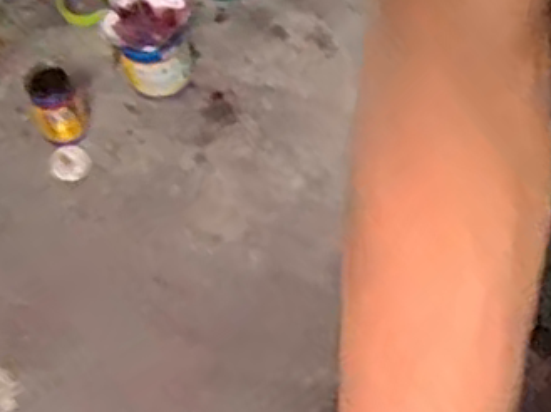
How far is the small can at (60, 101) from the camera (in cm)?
152.3
